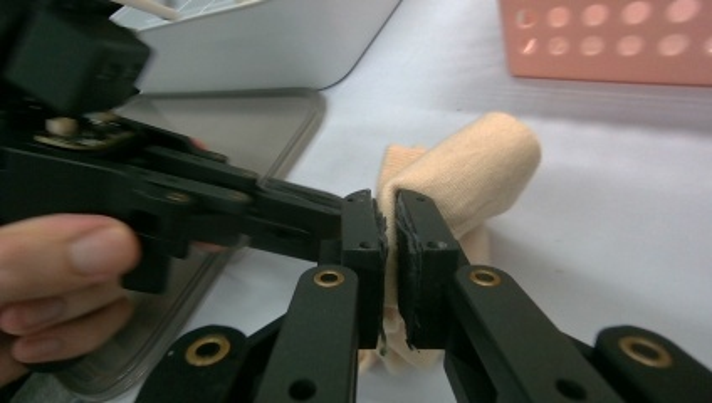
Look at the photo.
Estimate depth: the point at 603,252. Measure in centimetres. 13.6 centimetres.
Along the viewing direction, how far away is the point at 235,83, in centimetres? 32.0 centimetres.
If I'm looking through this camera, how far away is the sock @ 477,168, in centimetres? 9.9 centimetres.
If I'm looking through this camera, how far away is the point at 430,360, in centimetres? 11.9 centimetres.
